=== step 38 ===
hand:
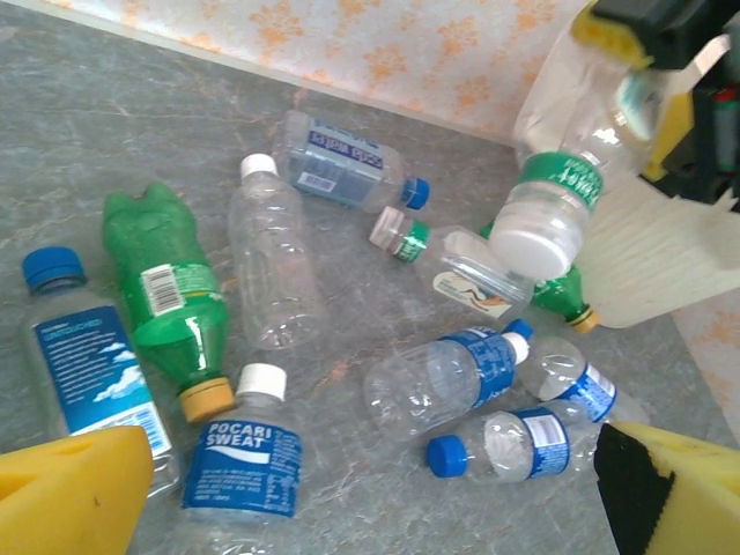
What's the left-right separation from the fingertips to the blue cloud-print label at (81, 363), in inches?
left: 6.0
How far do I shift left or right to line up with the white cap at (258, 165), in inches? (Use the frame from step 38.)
left: 3.7
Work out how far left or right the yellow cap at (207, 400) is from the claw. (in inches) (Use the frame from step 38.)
left: 3.8
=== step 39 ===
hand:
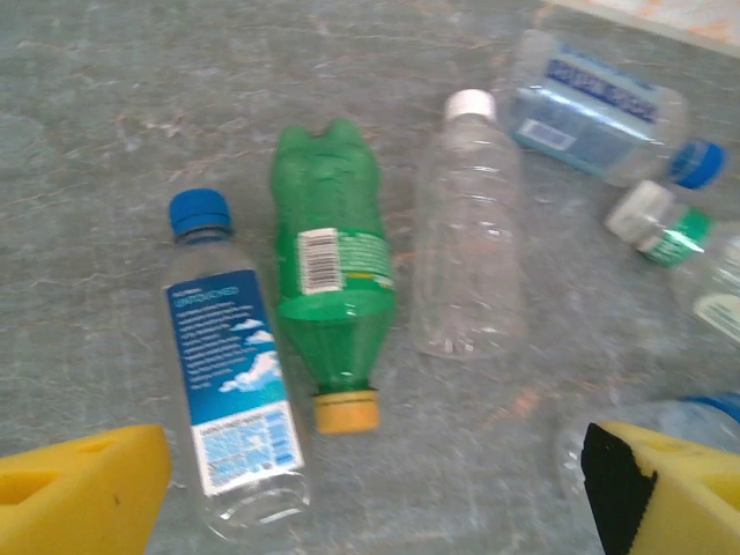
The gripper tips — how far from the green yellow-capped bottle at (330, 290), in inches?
4.6
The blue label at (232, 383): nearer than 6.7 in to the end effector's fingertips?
Yes.
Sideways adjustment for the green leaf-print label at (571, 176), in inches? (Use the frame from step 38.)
right: 3.6
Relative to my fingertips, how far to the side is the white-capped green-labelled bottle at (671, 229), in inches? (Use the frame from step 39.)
right: 7.4
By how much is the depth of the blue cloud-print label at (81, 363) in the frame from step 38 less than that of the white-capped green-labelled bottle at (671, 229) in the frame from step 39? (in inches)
1.7
